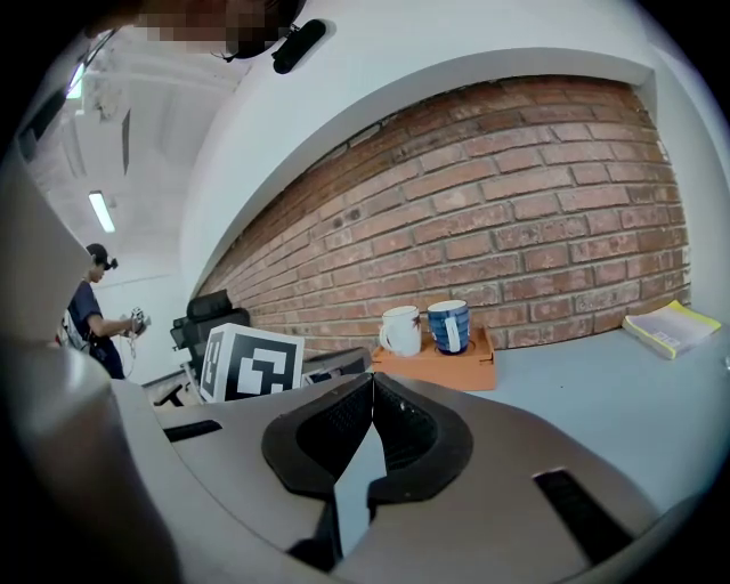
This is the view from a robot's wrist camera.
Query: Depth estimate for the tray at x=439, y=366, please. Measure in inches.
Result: approximately 11.3 inches
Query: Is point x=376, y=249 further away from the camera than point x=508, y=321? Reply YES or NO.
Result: YES
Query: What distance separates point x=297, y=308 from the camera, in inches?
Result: approximately 27.9 inches
